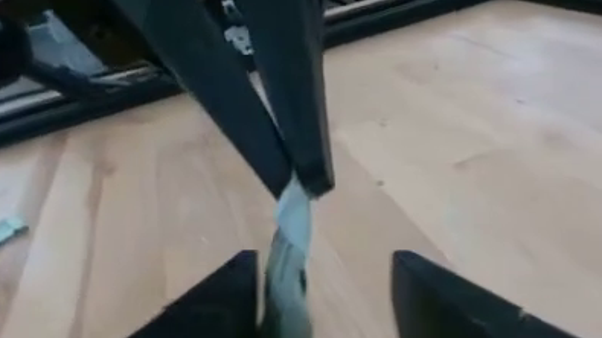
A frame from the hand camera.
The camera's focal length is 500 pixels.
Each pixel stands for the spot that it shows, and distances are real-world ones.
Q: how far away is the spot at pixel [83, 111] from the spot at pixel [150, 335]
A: 52.9cm
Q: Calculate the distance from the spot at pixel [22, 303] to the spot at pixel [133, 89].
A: 31.7cm
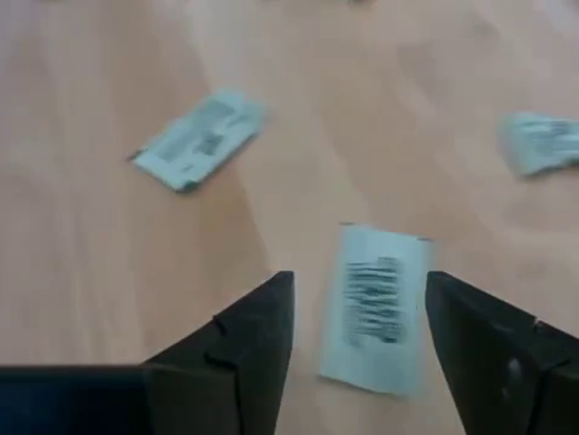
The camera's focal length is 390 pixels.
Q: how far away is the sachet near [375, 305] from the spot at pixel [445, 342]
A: 5.0cm
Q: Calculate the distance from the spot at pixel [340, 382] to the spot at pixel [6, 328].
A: 11.1cm
